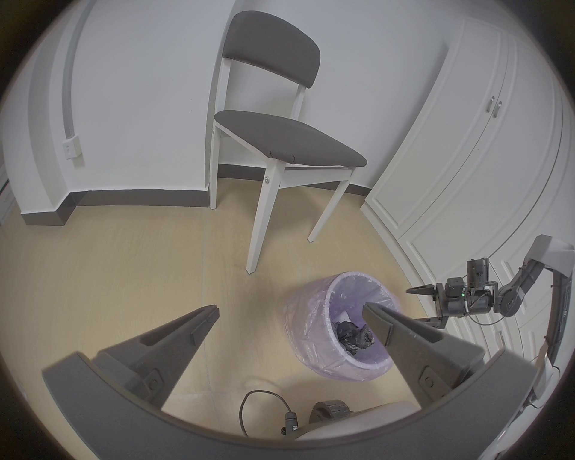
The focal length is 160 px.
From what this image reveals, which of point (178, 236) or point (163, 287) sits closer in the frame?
point (163, 287)

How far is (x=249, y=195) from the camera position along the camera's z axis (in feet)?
2.741

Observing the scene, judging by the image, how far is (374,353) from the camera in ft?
0.888

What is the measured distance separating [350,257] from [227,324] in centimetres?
62.8

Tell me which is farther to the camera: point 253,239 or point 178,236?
point 178,236

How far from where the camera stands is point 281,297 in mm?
511

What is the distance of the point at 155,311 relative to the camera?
0.340 m

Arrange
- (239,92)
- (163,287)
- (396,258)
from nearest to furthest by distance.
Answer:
(163,287) → (239,92) → (396,258)

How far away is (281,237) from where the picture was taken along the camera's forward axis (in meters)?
0.699

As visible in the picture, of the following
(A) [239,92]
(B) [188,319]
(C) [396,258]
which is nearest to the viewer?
(B) [188,319]

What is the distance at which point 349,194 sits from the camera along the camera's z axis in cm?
126.5

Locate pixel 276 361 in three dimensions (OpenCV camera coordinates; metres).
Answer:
(-0.029, 0.377, 0.365)

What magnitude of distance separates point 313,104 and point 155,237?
98.0 cm

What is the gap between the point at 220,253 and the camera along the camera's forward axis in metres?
0.551

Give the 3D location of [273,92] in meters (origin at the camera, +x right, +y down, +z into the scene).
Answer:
(-0.063, -0.677, 0.603)

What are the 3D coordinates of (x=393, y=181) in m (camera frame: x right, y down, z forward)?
(0.685, -0.316, 0.852)

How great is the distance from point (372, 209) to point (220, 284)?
1062 millimetres

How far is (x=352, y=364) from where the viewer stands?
212 mm

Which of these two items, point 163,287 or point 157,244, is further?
point 157,244

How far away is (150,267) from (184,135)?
47.2cm

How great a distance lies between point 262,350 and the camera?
37.7cm

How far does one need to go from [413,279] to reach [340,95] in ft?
3.715

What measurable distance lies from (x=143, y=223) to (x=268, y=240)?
0.551m
